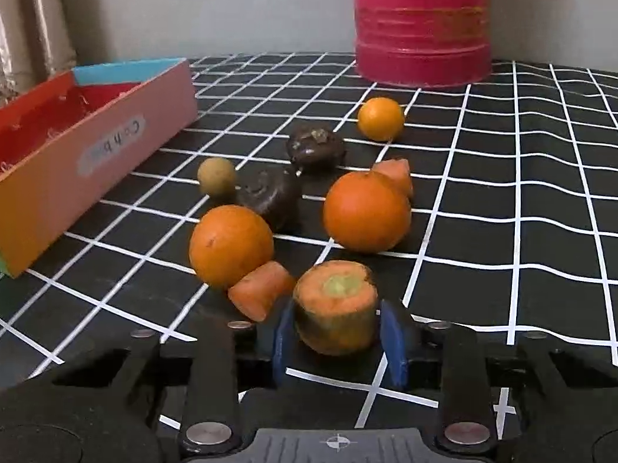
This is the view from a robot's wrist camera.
How wide does the hand have to open to take the small orange at pixel (232, 241)? Reply in plain English. Looks like 3.8 cm.
Give me the range from the camera to the small orange at pixel (232, 241). Reply in plain English. The camera is 18.0 cm from the small orange at pixel (232, 241).
